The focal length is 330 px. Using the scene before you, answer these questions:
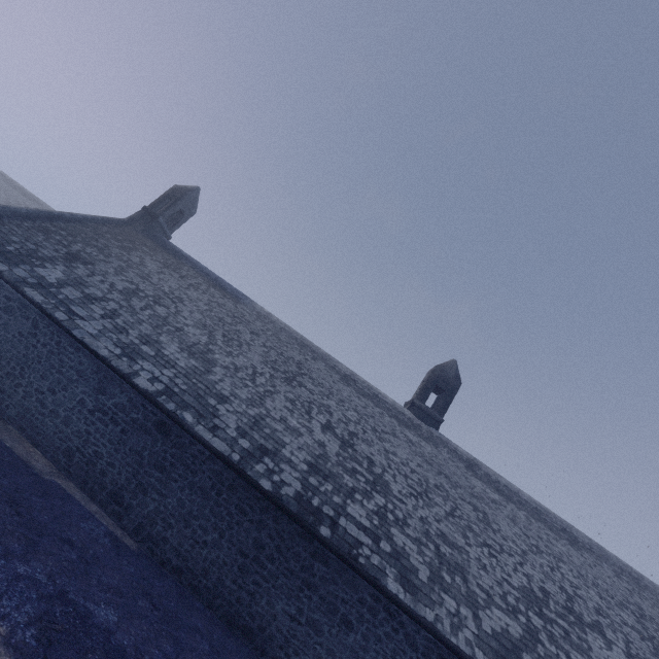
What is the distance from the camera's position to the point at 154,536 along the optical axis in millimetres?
8602

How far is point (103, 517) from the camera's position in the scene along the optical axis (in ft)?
27.9

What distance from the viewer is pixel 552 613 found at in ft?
34.2

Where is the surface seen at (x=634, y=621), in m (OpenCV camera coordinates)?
(11.14, 10.65, 12.02)

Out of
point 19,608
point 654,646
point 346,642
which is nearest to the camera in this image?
point 19,608

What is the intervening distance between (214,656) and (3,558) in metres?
4.47

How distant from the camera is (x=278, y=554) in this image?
8.64m

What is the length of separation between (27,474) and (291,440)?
22.2ft

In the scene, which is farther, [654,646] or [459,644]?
[654,646]

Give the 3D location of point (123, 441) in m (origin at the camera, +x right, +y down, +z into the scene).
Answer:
(-5.90, 3.19, 9.42)

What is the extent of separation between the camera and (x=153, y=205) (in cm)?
1959

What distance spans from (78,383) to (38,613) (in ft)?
21.1

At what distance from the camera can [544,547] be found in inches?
519

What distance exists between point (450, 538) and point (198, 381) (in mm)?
10004

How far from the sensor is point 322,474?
10492 millimetres

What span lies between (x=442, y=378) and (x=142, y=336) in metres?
14.2

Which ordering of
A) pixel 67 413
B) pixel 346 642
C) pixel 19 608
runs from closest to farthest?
1. pixel 19 608
2. pixel 346 642
3. pixel 67 413

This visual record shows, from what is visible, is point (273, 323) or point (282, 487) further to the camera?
point (273, 323)

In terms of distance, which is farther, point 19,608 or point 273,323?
point 273,323

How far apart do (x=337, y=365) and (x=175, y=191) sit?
571 inches

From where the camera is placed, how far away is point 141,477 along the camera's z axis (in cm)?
911

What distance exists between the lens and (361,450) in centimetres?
1252

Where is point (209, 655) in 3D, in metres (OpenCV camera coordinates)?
(-2.46, 6.69, 6.76)
